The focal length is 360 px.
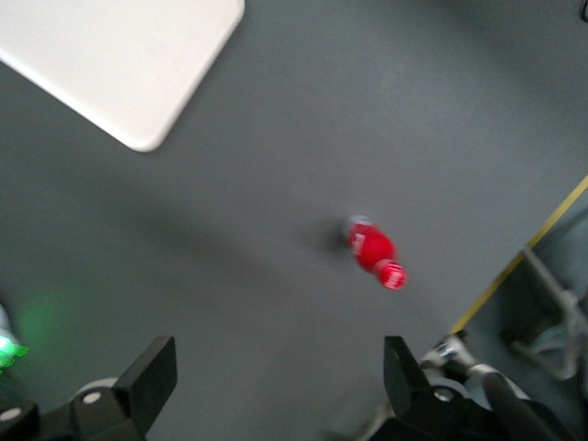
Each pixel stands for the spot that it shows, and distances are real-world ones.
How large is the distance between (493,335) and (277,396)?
1.285 metres

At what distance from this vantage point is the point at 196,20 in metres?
0.461

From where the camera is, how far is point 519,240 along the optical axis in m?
0.585

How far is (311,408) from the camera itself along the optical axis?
631 mm

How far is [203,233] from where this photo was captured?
535 millimetres

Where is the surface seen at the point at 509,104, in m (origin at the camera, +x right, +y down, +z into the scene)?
(0.317, -0.176, 0.527)

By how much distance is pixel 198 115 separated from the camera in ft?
1.615

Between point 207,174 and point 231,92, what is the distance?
0.392 feet

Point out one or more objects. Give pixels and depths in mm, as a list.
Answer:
- tray [129,65]: 468 mm
- bottle [375,254]: 408 mm

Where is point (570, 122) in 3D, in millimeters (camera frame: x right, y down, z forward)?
(421, -152, 542)

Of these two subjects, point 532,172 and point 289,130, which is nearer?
point 289,130

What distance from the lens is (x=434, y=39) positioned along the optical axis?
0.494 metres

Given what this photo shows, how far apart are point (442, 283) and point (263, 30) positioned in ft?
1.562

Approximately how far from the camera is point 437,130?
52.7cm

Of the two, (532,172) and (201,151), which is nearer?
(201,151)

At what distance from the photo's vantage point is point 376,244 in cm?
41.8

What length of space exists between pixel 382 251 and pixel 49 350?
0.551 metres
